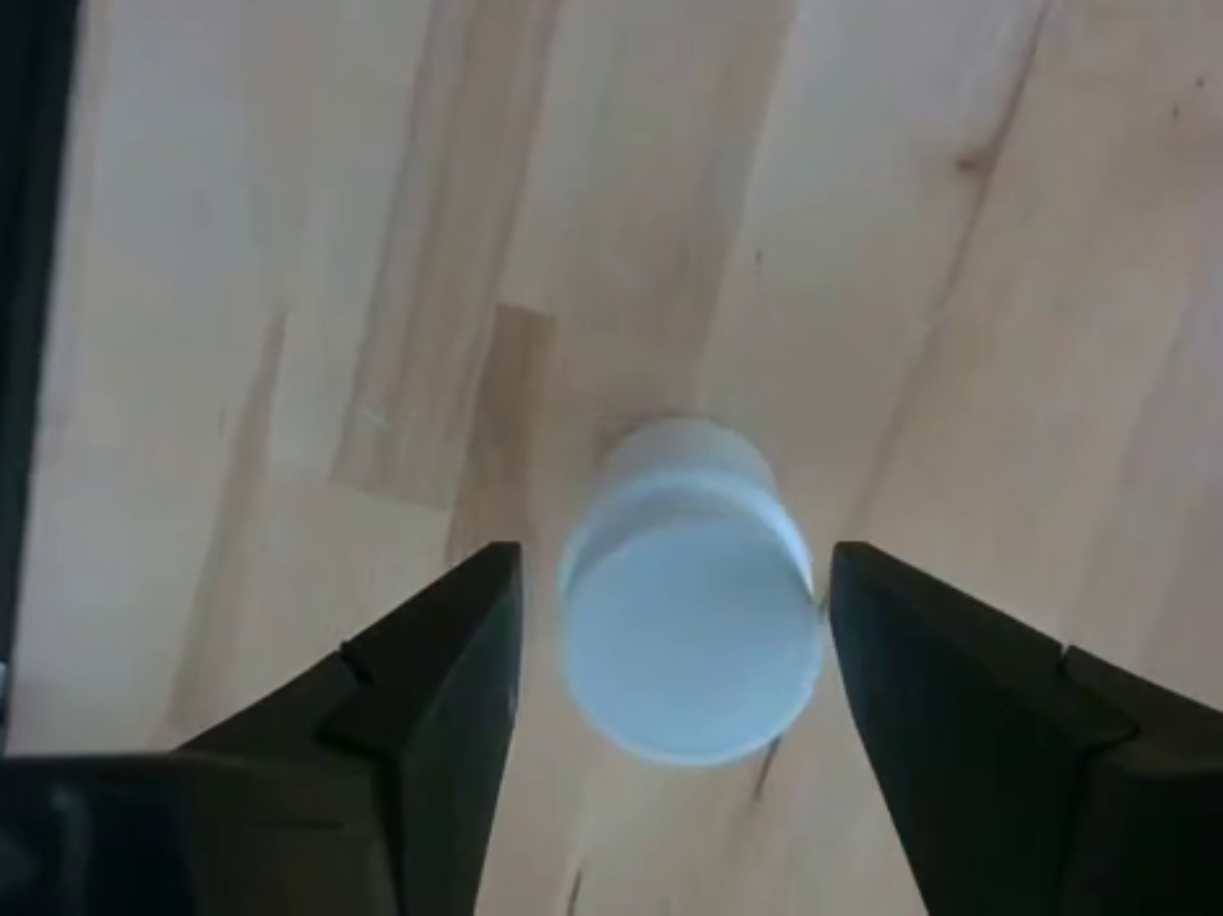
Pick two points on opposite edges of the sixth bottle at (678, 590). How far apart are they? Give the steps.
True span ≈ 3.5 cm
Edge pixels: (558, 590), (813, 590)
Span in the image = 813 - 558 = 255 px
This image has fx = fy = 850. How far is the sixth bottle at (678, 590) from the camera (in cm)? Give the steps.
Depth = focal length × true span / span in the image = 850 × 3.5 / 255 = 11.7 cm
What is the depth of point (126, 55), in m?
0.176
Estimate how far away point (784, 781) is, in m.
0.196
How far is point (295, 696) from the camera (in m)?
0.065
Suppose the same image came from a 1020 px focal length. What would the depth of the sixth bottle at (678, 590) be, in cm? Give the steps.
Depth = focal length × true span / span in the image = 1020 × 3.5 / 255 = 14.0 cm
